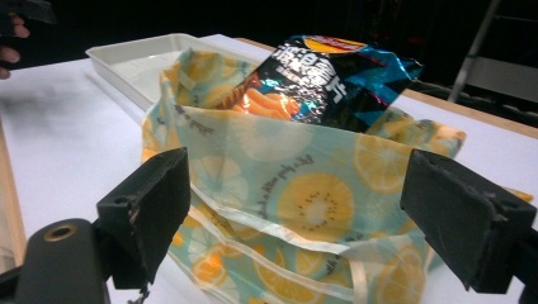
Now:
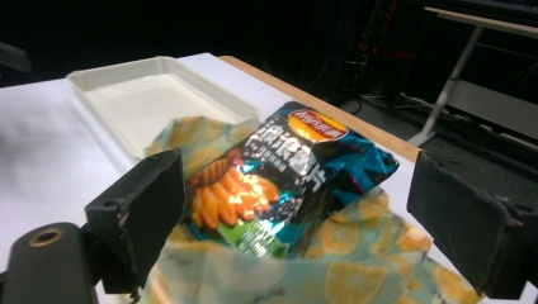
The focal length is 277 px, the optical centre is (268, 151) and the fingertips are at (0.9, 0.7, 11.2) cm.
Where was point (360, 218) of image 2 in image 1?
[386, 135]
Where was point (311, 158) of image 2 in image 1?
[330, 70]
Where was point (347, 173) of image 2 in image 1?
[368, 91]
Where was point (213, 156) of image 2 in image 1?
[230, 89]
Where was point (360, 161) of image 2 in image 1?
[381, 76]
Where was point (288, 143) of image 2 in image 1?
[305, 59]
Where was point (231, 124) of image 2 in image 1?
[246, 62]
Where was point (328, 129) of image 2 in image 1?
[345, 45]
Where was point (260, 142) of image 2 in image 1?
[277, 63]
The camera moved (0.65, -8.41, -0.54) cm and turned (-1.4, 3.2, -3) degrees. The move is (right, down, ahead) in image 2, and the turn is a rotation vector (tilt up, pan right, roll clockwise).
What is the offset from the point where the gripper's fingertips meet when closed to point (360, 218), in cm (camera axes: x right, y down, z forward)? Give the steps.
Match in image 1: (386, 135)
Lens distortion: small
Corrected for the turn = (386, 135) rotated by (1.4, -3.2, 3) degrees = (369, 134)
Parallax in y = 134 − 218 = -84 px
Pixels from centre = 134 − 151 = -17 px
Depth = (focal length × move down − pixels from centre × move ahead) ÷ parallax = (277 × (-8.41) − (-17) × (-0.54)) ÷ (-84) = (-2329.57 − 9.18) ÷ (-84) = -2338.75 ÷ (-84) = 27.8 cm
Right of the camera = (x − centre x) × depth ÷ focal length = (360 − 268) × 27.8 ÷ 277 = 9.2 cm
Down from the camera = (y − centre y) × depth ÷ focal length = (218 − 151) × 27.8 ÷ 277 = 6.7 cm
Offset = (right, down, depth) − fingertips = (9.2, 6.7, 27.8) − (0.9, 0.7, 11.2) = (8.3, 6.0, 16.6) cm
Between the fingers? no
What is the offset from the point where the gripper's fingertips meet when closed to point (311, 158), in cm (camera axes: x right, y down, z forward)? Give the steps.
Match in image 1: (330, 70)
Lens distortion: small
Corrected for the turn = (330, 70) rotated by (1.4, -3.2, 3) degrees = (319, 67)
Parallax in y = 67 − 158 = -91 px
Pixels from centre = 67 − 151 = -84 px
Depth = (focal length × move down − pixels from centre × move ahead) ÷ parallax = (277 × (-8.41) − (-84) × (-0.54)) ÷ (-91) = (-2329.57 − 45.36) ÷ (-91) = -2374.93 ÷ (-91) = 26.1 cm
Right of the camera = (x − centre x) × depth ÷ focal length = (311 − 268) × 26.1 ÷ 277 = 4.1 cm
Down from the camera = (y − centre y) × depth ÷ focal length = (158 − 151) × 26.1 ÷ 277 = 0.7 cm
Offset = (right, down, depth) − fingertips = (4.1, 0.7, 26.1) − (0.9, 0.7, 11.2) = (3.2, 0.0, 14.9) cm
Between the fingers? no
